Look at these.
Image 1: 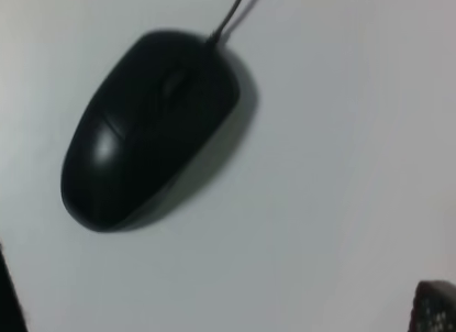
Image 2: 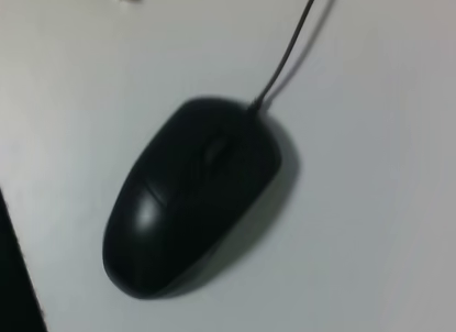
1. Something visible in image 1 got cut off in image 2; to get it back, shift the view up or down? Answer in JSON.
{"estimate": "down"}
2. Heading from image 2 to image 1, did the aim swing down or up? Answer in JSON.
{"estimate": "down"}
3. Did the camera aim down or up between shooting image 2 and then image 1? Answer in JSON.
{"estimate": "down"}
